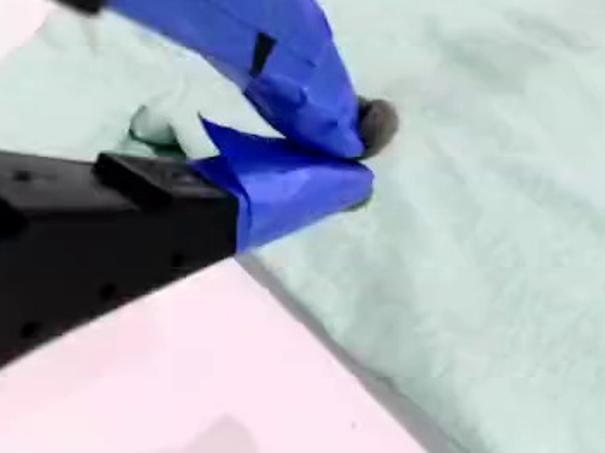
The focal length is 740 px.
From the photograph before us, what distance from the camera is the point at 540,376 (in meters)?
0.16

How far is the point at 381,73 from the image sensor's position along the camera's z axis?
0.24 m

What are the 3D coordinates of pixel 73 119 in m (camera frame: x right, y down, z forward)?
(-0.062, -0.033, 0.223)

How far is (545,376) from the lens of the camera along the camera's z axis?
0.517 ft

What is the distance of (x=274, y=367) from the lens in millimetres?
164

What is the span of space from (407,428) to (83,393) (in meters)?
0.07

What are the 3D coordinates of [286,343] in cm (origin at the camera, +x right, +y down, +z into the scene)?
(-0.3, 2.8, 16.9)

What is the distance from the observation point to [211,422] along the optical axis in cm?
15.6

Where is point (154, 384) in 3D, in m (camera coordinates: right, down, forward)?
(-0.029, 0.035, 0.162)

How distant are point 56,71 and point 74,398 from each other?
0.398 ft

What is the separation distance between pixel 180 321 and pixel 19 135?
0.267 ft

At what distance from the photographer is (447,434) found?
15.1 cm

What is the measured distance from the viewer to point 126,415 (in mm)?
157

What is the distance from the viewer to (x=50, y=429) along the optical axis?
155mm

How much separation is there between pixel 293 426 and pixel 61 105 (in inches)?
5.04

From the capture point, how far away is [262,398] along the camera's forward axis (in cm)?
15.9
